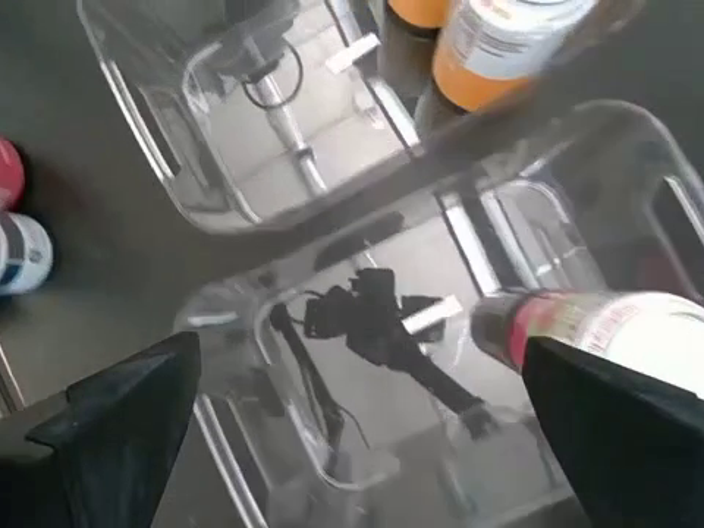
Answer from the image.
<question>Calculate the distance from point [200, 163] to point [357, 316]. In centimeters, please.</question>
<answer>15.0 cm</answer>
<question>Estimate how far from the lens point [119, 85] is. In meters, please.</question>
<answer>0.235 m</answer>
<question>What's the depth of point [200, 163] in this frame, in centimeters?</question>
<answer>32.2 cm</answer>
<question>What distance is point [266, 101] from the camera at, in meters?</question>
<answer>0.333 m</answer>
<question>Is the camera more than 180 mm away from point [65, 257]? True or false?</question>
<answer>true</answer>
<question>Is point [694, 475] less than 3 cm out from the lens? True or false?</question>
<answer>false</answer>
